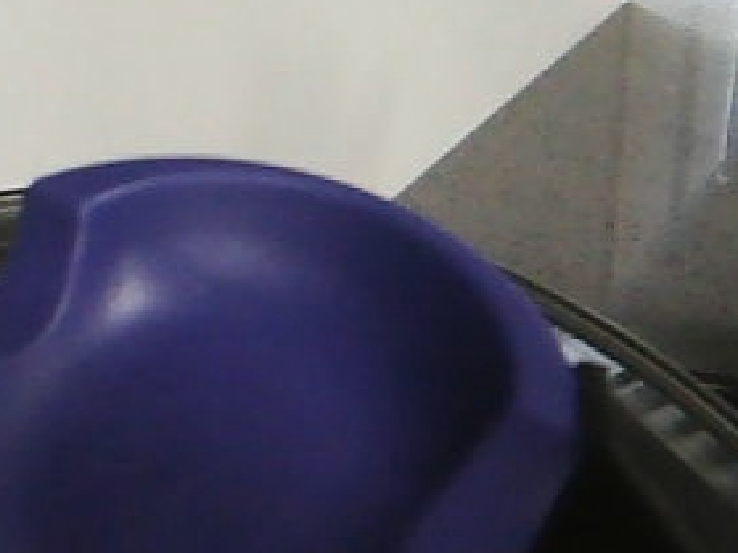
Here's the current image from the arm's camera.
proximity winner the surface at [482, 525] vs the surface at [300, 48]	The surface at [482, 525]
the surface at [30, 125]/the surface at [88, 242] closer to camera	The surface at [88, 242]
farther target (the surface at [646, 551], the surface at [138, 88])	The surface at [138, 88]
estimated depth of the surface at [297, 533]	10 cm
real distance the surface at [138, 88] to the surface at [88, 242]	37 cm
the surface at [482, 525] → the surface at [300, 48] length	48 cm
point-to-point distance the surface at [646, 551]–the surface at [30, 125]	36 cm
